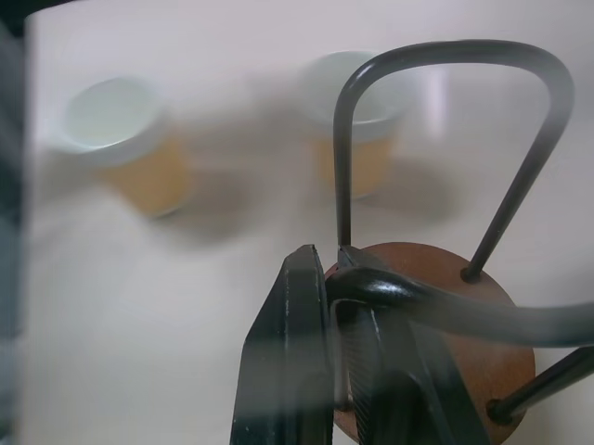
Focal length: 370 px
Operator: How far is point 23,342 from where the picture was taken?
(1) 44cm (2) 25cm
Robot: 2
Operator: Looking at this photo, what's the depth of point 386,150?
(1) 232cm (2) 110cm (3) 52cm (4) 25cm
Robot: 4
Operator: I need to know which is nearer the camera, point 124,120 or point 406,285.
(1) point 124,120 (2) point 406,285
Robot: 2
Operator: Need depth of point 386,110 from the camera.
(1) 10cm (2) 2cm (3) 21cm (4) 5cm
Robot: 3
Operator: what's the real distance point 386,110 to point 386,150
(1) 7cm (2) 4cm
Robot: 2
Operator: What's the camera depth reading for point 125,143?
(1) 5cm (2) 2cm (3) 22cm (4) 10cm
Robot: 3
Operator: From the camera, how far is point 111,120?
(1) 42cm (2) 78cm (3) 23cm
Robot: 3
